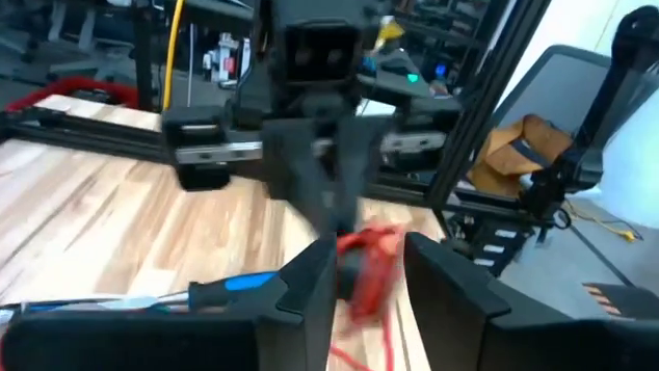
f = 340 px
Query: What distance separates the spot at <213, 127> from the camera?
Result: Approx. 0.19 m.
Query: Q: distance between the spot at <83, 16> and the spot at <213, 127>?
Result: Approx. 2.86 m.
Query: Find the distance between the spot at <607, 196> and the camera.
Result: Approx. 2.87 m.
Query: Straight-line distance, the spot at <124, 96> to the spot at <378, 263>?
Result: Approx. 2.75 m.
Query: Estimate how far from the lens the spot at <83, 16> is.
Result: Approx. 2.28 m.
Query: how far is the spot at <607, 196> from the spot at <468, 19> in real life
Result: Approx. 2.09 m.
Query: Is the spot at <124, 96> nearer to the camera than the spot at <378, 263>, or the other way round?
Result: The spot at <378, 263>.
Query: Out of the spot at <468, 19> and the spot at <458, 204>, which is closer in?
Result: The spot at <458, 204>.
